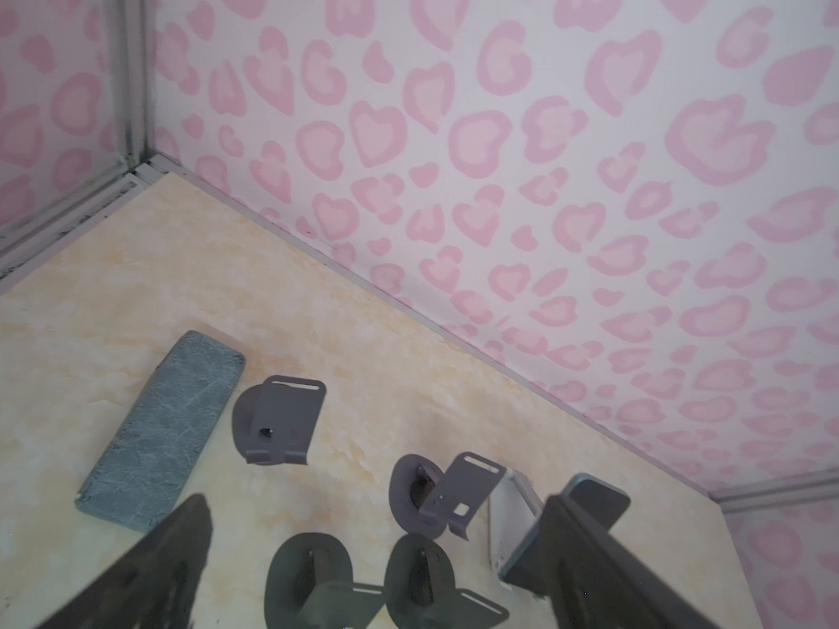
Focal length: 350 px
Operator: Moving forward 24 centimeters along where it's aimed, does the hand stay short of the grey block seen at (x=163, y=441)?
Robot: No
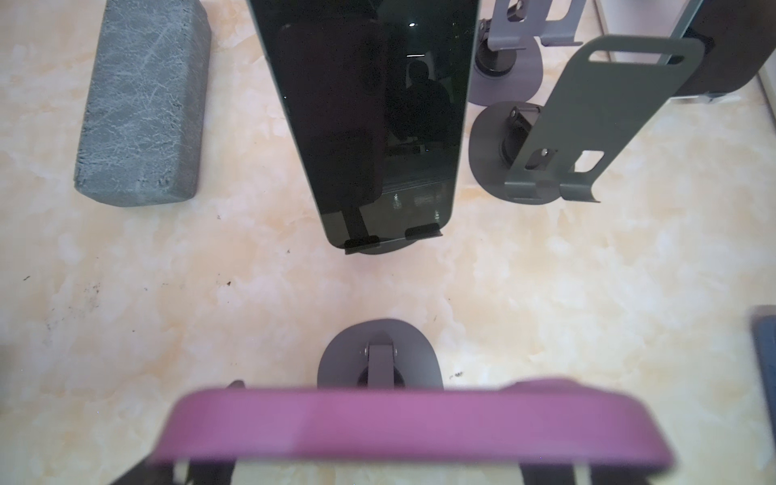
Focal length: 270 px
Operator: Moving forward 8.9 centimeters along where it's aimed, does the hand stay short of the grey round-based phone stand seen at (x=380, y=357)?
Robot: No
